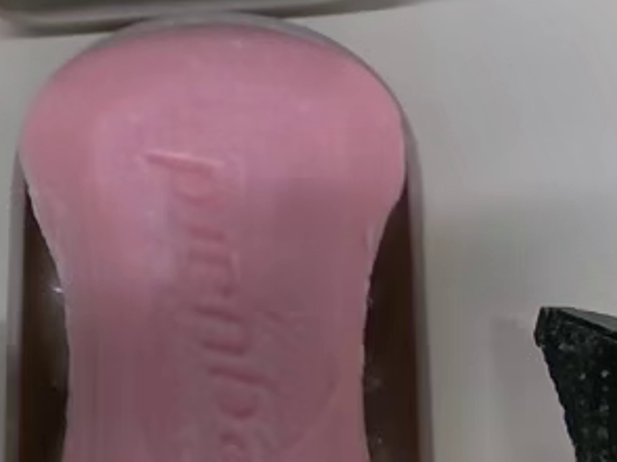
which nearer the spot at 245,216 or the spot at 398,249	The spot at 245,216.
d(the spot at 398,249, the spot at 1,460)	61 mm.
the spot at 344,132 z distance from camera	100 mm.
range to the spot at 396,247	116 mm.
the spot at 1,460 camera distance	101 mm.
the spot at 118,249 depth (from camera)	91 mm.
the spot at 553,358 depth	103 mm.
